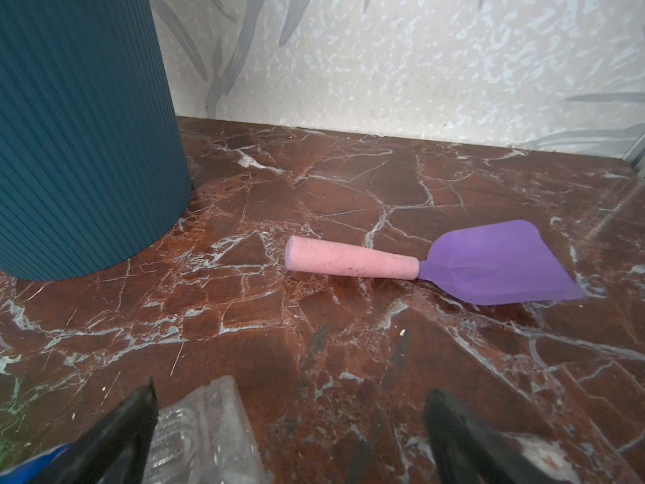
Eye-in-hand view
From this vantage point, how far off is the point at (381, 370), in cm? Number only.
18.1
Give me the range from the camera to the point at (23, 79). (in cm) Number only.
12.4
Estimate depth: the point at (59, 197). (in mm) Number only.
165
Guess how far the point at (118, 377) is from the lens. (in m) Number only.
0.161
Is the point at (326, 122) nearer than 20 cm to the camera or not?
Nope.
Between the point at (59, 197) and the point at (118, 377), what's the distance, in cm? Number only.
12.1
